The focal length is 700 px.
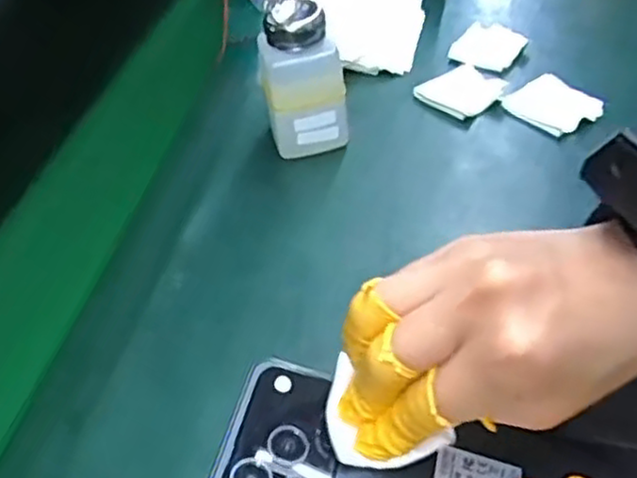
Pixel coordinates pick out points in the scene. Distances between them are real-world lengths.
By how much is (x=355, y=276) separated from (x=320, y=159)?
0.104 meters

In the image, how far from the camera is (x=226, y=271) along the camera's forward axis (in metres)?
0.442

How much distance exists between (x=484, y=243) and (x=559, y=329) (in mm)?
44

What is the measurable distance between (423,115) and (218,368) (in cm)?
25.6

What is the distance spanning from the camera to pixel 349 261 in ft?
1.478

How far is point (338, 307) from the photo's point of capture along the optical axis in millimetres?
421

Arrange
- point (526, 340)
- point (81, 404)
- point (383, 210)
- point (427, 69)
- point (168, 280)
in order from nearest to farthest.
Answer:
point (526, 340)
point (81, 404)
point (168, 280)
point (383, 210)
point (427, 69)

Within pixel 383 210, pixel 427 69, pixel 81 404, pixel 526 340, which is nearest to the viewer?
pixel 526 340

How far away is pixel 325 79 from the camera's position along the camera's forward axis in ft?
1.502

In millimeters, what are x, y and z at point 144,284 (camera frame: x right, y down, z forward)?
(-109, 28, 433)

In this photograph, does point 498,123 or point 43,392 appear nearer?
point 43,392

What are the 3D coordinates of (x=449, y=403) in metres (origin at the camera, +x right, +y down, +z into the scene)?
(0.046, 0.058, 0.252)

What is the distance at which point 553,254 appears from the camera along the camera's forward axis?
0.265 meters

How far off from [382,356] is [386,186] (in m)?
0.245

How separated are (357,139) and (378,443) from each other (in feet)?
0.921

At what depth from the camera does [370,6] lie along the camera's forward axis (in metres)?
0.635

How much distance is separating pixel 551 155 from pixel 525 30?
0.163 metres

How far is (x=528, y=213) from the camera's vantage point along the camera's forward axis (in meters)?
0.452

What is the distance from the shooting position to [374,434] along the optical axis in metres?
0.284

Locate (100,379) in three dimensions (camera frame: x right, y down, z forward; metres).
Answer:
(-0.121, 0.078, 0.386)

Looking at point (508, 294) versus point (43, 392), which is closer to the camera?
point (508, 294)

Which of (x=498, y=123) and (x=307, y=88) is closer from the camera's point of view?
(x=307, y=88)

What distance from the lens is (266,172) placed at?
50.0 centimetres
